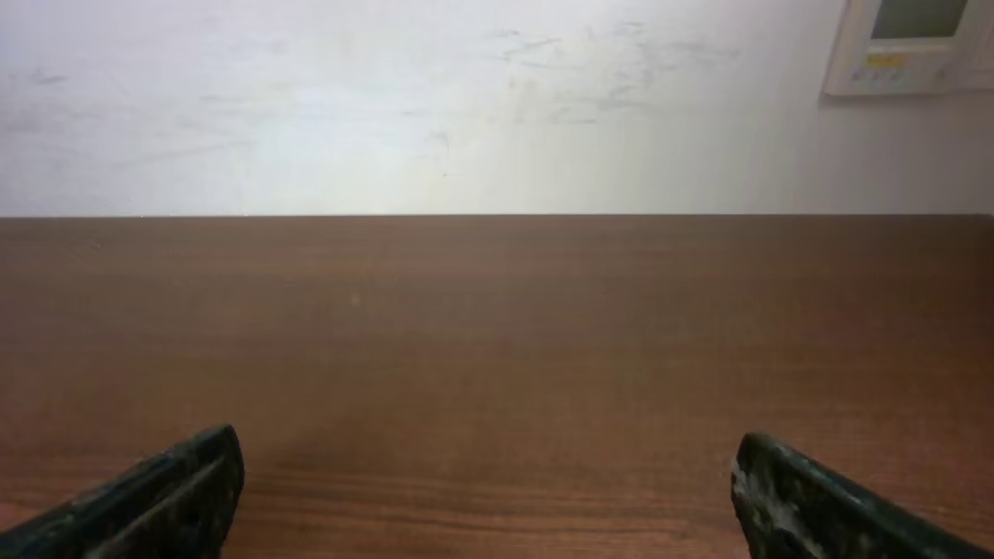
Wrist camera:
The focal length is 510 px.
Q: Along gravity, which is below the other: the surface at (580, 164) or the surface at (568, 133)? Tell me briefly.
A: The surface at (580, 164) is lower.
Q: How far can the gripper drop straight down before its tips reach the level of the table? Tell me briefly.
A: The drop is 17.1 centimetres.
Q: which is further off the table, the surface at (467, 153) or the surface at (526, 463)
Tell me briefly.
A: It's the surface at (467, 153).
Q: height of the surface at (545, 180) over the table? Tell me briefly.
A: Its height is 4.5 centimetres.
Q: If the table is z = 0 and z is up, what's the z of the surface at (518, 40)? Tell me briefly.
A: It's 19.9 centimetres up.
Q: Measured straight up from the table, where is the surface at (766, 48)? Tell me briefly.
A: Its height is 18.7 centimetres.
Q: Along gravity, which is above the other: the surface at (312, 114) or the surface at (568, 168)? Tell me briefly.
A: It's the surface at (312, 114).
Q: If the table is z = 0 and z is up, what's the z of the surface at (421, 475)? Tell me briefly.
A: It's 0.0 centimetres up.
